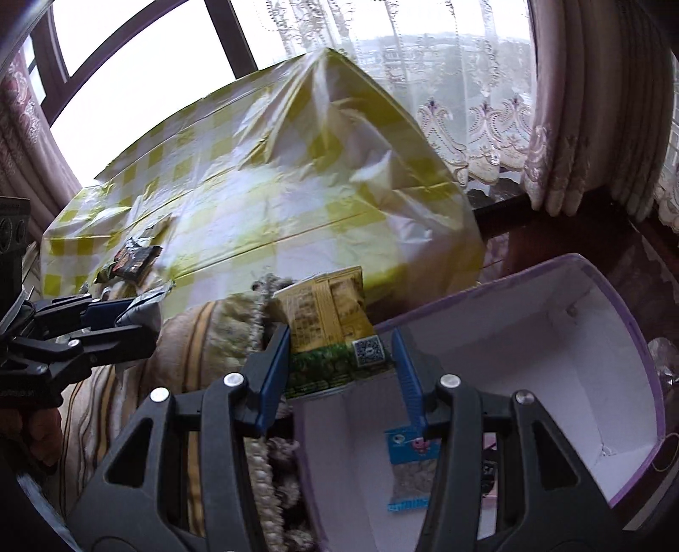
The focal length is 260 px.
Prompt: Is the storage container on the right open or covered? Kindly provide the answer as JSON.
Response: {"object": "storage container", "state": "open"}

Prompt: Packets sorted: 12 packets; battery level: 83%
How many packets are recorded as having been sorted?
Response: The record states that 12 packets have been sorted.

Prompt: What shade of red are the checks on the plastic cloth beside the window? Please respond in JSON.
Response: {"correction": "The checks on the cloth are not red; they are yellow-green and white."}

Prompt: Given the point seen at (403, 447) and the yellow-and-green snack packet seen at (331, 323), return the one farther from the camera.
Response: I'd go with the point seen at (403, 447).

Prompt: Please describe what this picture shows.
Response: A black gripper with blue fingertips is positioned around a small packet near a bin, beside a striped fabric surface and a checked cloth in front of curtained windows.

